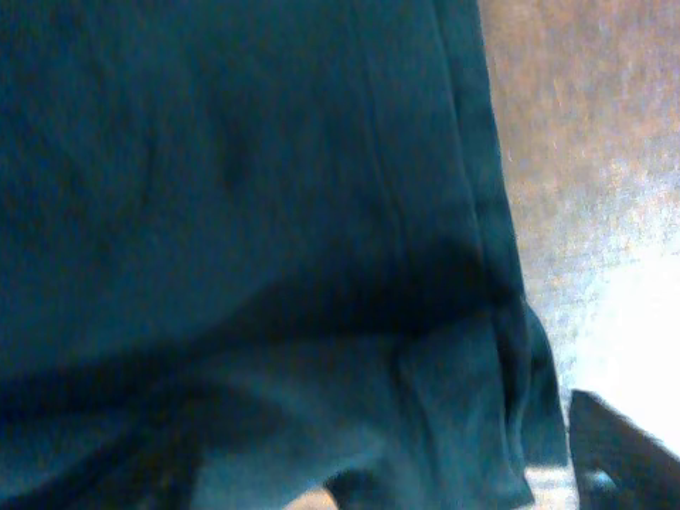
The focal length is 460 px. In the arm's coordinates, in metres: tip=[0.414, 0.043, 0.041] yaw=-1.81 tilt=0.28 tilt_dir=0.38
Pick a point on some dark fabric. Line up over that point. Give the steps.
Dark fabric: at (225, 313)
Where the gripper would land: (383, 370)
Gap right in the image ≈ -0.056 m
Gap up in the image ≈ 0.003 m
Image right, in the arm's axes = (cos(yaw), sin(yaw)) = (cos(-1.81), sin(-1.81)) = (-0.237, -0.972)
Image up, in the arm's axes = (-sin(yaw), cos(yaw)) = (0.972, -0.237)
Move = gap right * image right + gap up * image up = -0.056 * (-0.237, -0.972) + 0.003 * (0.972, -0.237) = (0.016, 0.054) m
Goal = tip + move = (0.414, 0.043) + (0.016, 0.054) = (0.430, 0.097) m
Length of the move = sqrt(0.016^2 + 0.054^2) = 0.056 m
Lined up to begin with (within 0.02 m)? 0.056 >= 0.02, so no
